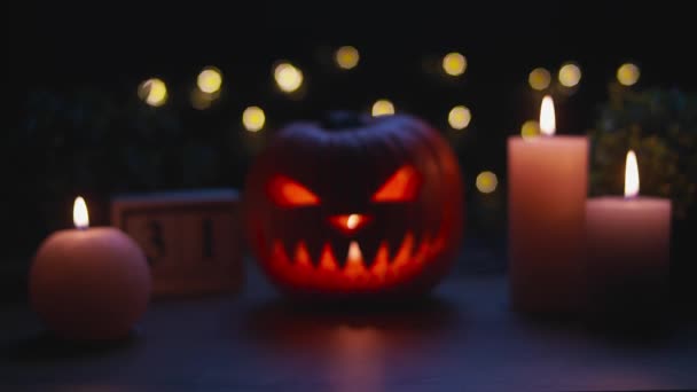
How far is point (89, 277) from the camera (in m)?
0.932
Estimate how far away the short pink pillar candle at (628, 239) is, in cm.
93.1
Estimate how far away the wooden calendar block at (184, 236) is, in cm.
106.3
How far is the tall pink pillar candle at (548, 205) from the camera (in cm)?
98.8
